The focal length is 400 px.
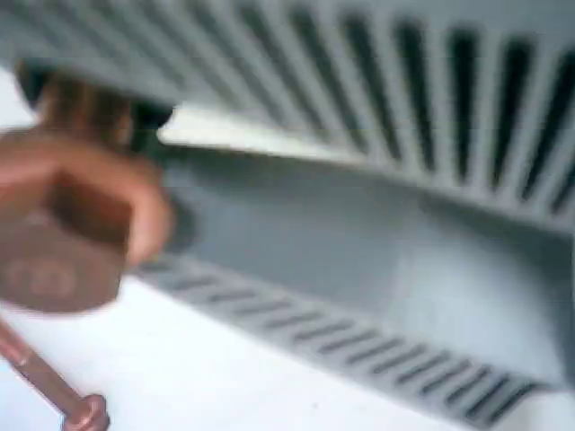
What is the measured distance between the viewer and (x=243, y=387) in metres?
0.232

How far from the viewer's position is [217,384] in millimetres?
234

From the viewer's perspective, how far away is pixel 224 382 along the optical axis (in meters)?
0.235

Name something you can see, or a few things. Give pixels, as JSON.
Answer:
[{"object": "dark sleeve", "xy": [151, 118]}]
